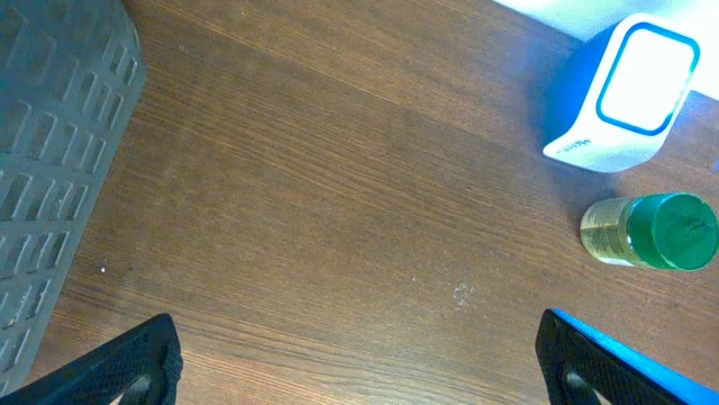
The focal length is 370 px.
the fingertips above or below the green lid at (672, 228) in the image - Below
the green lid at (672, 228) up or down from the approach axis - Down
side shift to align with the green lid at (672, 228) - Right by 258mm
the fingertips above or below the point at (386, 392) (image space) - Above
